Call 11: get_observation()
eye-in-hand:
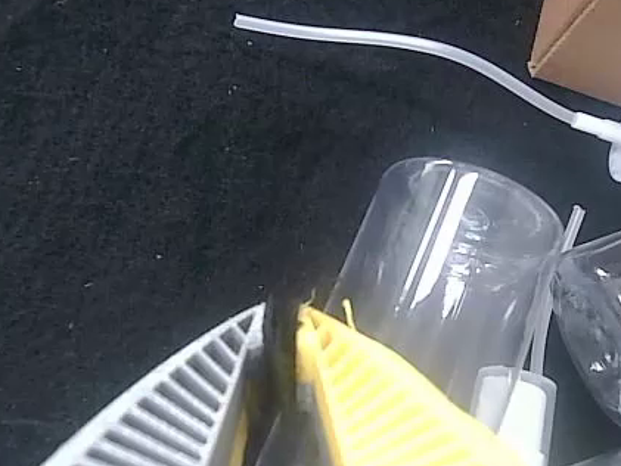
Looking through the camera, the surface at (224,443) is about 106 mm away.
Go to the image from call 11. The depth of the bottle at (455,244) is 146 mm.
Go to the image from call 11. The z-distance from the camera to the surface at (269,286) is 178 mm.
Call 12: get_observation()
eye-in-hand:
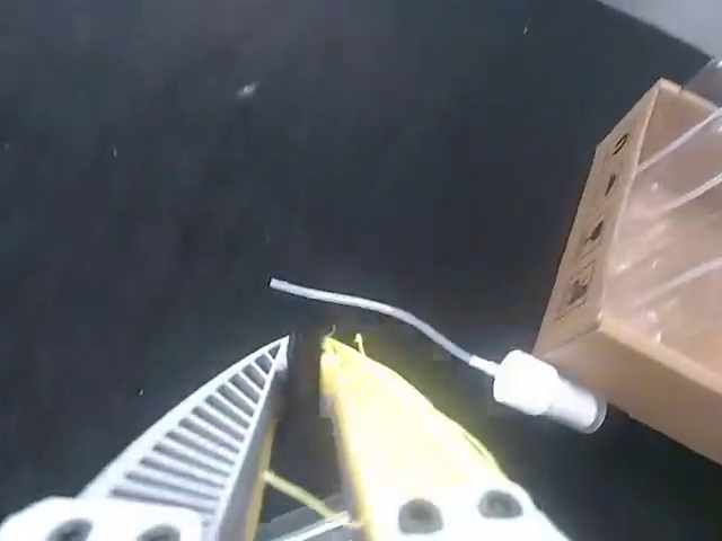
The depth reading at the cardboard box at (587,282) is 223 mm.
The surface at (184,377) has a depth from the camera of 217 mm.
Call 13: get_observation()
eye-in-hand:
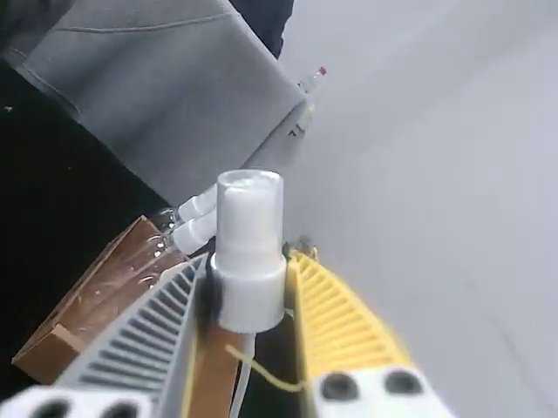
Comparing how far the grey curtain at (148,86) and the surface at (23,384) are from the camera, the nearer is the surface at (23,384).
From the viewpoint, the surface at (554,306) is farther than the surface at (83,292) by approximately 402 mm.
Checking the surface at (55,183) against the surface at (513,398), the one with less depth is the surface at (55,183).
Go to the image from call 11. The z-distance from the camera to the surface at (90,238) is 176 mm.
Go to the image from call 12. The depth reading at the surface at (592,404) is 219 mm.
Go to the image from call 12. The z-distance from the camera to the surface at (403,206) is 265 mm.
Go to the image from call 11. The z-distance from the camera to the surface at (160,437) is 100 mm.
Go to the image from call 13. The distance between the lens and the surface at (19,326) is 304 mm.
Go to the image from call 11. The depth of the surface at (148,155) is 183 mm.
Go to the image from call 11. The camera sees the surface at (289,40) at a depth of 200 mm.
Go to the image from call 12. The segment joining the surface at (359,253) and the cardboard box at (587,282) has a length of 102 mm.
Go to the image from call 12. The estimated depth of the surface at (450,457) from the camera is 89 mm.
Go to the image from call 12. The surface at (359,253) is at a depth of 248 mm.
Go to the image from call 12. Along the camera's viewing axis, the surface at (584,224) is 264 mm out.
